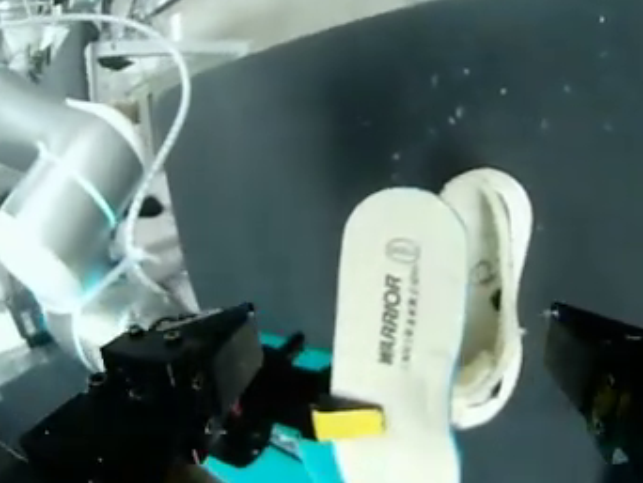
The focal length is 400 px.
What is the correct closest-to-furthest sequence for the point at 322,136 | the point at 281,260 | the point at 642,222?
the point at 642,222
the point at 322,136
the point at 281,260

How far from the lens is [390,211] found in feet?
0.597

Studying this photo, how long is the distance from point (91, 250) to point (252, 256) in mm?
288

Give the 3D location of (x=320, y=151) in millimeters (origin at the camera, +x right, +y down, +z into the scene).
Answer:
(-2, -98, 428)

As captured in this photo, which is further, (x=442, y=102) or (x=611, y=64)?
(x=442, y=102)

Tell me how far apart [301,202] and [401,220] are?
0.299m

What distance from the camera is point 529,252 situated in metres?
0.313

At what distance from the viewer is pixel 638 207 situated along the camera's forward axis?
238 millimetres

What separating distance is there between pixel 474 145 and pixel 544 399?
0.277 metres

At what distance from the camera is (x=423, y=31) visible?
1.002ft

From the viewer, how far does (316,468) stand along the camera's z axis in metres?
0.390

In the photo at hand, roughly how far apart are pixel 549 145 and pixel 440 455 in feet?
0.796

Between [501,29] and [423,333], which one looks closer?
[423,333]

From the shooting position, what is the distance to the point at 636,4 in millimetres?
183

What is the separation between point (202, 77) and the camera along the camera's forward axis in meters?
0.538

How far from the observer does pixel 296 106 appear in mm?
431

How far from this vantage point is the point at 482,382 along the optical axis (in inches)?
11.11

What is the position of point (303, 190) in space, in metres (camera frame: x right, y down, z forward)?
(-0.021, -0.059, 0.463)

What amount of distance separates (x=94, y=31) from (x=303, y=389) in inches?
49.15

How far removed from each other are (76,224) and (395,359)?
0.265 metres

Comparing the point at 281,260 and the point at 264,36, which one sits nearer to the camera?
the point at 281,260

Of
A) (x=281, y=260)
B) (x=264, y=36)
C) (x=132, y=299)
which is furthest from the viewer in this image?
(x=264, y=36)

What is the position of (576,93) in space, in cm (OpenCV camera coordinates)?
(19.2, -10.9, 24.2)
